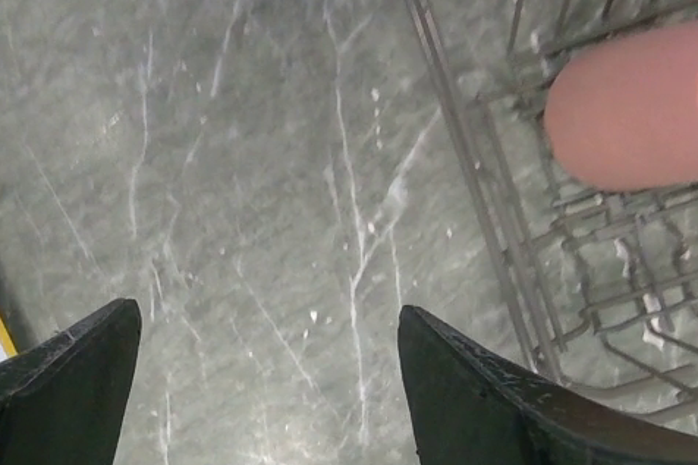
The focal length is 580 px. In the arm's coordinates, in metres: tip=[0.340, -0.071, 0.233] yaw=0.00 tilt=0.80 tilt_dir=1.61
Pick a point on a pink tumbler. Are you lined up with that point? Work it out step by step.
Pink tumbler: pixel (643, 113)
Spot straight below the gripper: (295, 244)
Offset right in the image ≈ 0.155 m
Offset up in the image ≈ 0.065 m
Image right, in the arm's axes = (cos(yaw), sin(yaw)) = (cos(0.00), sin(0.00)) = (1.000, 0.000)
Image up, in the arm's axes = (-sin(yaw), cos(yaw)) = (0.000, 1.000)
Move = offset right × image right + offset up × image up = 0.155 × (1.000, 0.000) + 0.065 × (0.000, 1.000) = (0.155, 0.065) m
Target = tip + move = (0.340, -0.071) + (0.155, 0.065) = (0.495, -0.006) m
Length of the move = √(0.155² + 0.065²) = 0.168 m
Lined up (within 0.02 m)? 0.168 ≥ 0.02, so no
